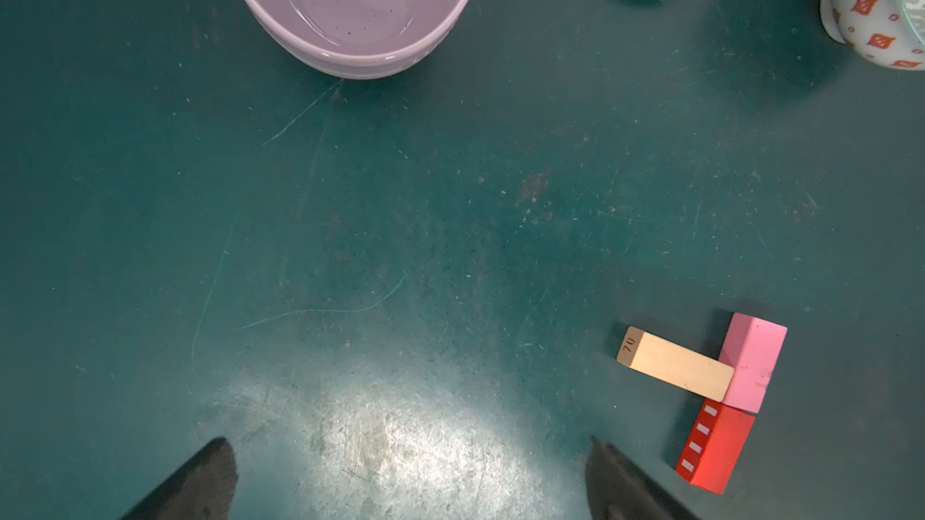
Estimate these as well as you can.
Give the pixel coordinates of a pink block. <753, 363>
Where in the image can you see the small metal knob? I don't see a small metal knob.
